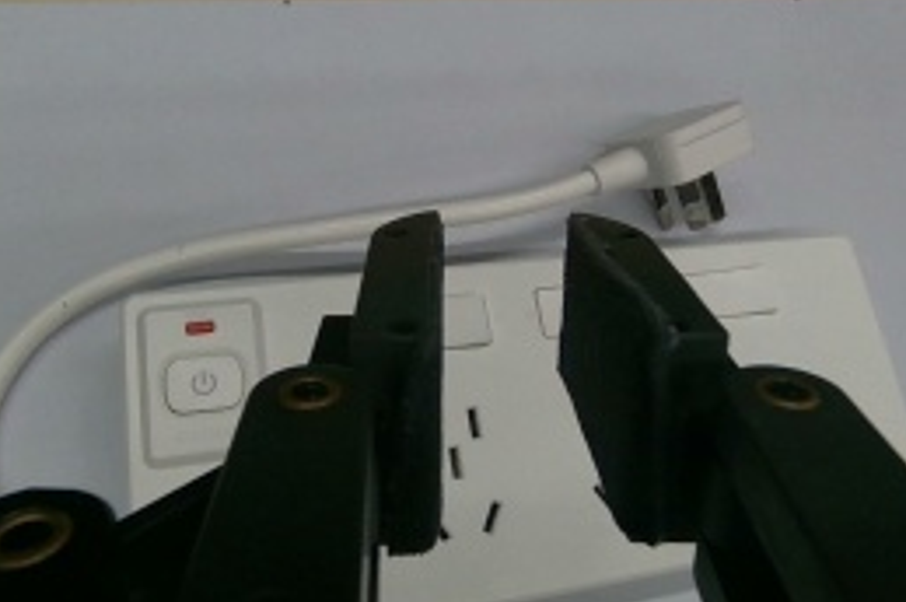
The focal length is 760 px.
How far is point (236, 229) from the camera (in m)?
0.222
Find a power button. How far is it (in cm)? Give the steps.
Pixel: (208, 376)
Opposite edges: (166, 383), (243, 383)
Apparent span = 243 − 166 = 77 px
Real span ≈ 1.8 cm
Depth = focal length × real span / apparent span = 760 × 1.8 / 77 = 17.8 cm
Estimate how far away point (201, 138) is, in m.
0.229
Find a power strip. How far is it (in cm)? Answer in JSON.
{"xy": [529, 561], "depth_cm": 18.4}
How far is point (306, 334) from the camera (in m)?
0.191
